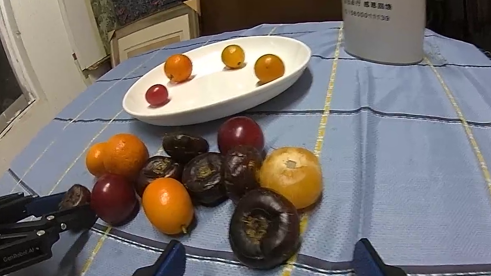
<question>First claim: the dark wrinkled fruit at pixel (265, 221) is closer to the camera than the small orange fruit at pixel (178, 68). Second claim: the small orange fruit at pixel (178, 68) is closer to the camera than the dark wrinkled fruit at pixel (265, 221). Which should be rejected, the second claim or the first claim?</question>
<answer>the second claim</answer>
<question>If the small orange fruit at pixel (178, 68) and the dark wrinkled fruit at pixel (265, 221) traded places, would the dark wrinkled fruit at pixel (265, 221) end up to the right or left of the small orange fruit at pixel (178, 68)?</question>
<answer>left</answer>
<question>Reading the photo row by row from the bottom, which of the dark wrinkled fruit at pixel (265, 221) or the small orange fruit at pixel (178, 68) would you reach first?</question>
<answer>the dark wrinkled fruit</answer>
<question>If this photo were printed on clear film and viewed from the back, would the small orange fruit at pixel (178, 68) be on the left or right of the dark wrinkled fruit at pixel (265, 221)?</question>
<answer>right</answer>
